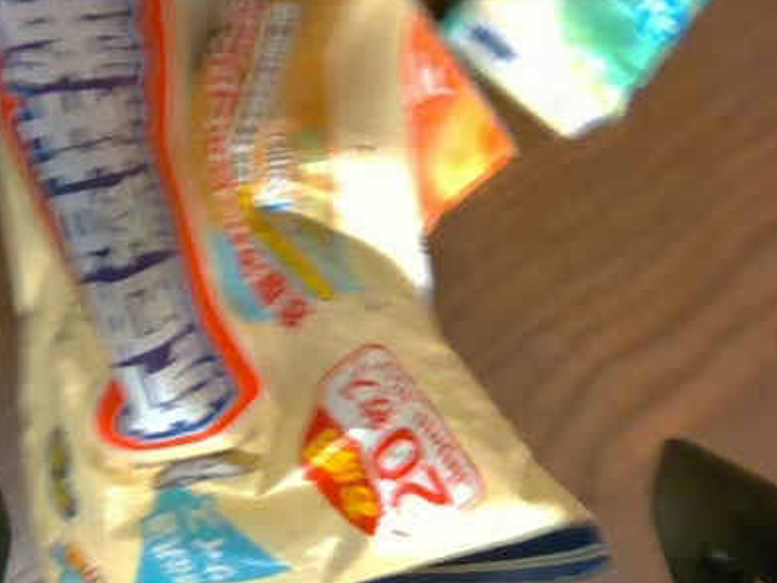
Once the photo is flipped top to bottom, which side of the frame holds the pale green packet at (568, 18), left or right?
right
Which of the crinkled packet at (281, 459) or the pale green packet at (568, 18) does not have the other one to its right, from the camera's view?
the pale green packet
